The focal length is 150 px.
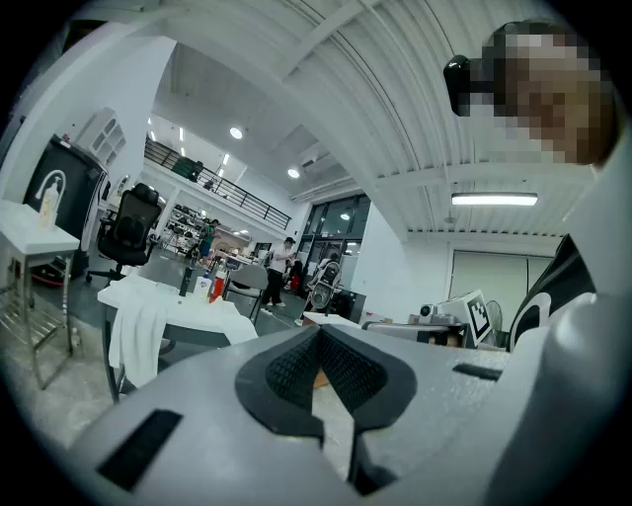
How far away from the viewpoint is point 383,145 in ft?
5.21

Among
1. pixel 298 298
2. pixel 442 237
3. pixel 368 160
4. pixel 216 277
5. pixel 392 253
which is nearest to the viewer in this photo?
pixel 216 277

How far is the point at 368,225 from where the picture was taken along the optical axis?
4390 millimetres

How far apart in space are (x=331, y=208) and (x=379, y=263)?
3698 mm

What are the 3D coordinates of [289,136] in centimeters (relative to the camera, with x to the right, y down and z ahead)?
(-101.9, -419.4, 466.4)

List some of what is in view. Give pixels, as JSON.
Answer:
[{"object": "hanging towel", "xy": [137, 330]}]

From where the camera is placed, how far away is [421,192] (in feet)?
6.72

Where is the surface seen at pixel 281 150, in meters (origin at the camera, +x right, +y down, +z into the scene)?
(-1.470, -4.139, 5.408)

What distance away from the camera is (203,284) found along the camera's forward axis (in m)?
0.77

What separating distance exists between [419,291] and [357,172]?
276.9 centimetres

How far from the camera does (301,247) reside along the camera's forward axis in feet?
22.38

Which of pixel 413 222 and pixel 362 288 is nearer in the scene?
pixel 413 222

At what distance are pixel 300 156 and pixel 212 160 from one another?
3743mm

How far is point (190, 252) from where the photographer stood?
14.569 feet

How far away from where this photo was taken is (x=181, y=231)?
14.816 ft

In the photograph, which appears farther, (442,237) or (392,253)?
(392,253)

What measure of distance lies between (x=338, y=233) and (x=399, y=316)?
141.19 inches

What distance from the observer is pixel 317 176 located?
627.7cm
